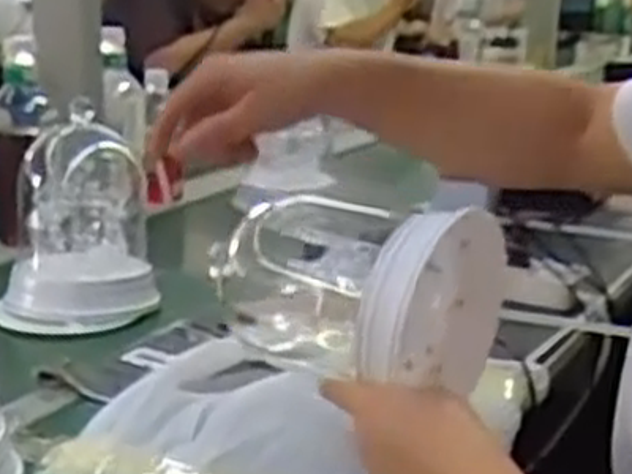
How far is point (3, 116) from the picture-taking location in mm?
1293

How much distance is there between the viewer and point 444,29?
274.1cm

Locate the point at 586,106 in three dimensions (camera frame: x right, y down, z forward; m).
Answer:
(0.194, -0.093, 0.848)

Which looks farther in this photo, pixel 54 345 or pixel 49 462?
pixel 54 345

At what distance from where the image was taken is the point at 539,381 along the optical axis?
3.120 feet

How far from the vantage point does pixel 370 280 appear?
2.501 feet

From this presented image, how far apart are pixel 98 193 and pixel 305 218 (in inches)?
12.58

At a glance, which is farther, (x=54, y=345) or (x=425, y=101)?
(x=54, y=345)

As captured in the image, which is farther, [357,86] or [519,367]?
[519,367]

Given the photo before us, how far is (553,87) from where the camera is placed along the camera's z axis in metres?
0.844

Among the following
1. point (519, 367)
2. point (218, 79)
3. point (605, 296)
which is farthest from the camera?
point (605, 296)

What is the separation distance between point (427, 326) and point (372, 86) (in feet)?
0.555

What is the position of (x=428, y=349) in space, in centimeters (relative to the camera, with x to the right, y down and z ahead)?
(7.7, 7.7, 78.9)

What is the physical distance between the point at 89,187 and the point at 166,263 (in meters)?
0.466

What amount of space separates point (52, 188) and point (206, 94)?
1.193 ft

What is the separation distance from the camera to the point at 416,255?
2.490 feet

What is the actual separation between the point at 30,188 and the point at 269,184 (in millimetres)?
504

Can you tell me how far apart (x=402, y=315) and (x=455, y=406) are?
0.329 feet

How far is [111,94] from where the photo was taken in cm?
142.1

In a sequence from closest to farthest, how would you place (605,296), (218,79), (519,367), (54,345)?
(218,79) < (519,367) < (54,345) < (605,296)

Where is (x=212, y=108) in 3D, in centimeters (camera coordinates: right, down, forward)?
(-7.0, -8.7, 78.7)

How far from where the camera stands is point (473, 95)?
0.832 metres

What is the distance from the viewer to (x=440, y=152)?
867mm
